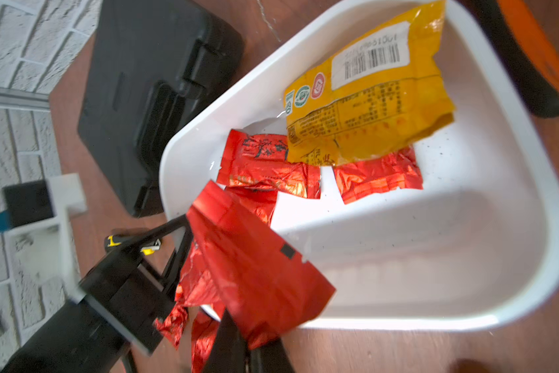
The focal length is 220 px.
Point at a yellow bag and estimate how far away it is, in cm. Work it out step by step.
Pixel: (370, 101)
Opposite edges: (349, 44), (398, 149)
Size in pixels = √((398 − 349)² + (149 − 44)²) = 116 px
Physical size ≈ 6.2 cm
Depth = focal length × physical size / size in pixels = 220 × 6.2 / 116 = 11.8 cm
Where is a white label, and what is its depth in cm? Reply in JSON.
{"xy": [381, 52], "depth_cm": 11.3}
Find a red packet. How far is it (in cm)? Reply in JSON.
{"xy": [363, 178], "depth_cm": 17.2}
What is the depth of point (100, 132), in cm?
28.5
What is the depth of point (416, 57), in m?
0.104
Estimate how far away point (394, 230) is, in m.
0.171
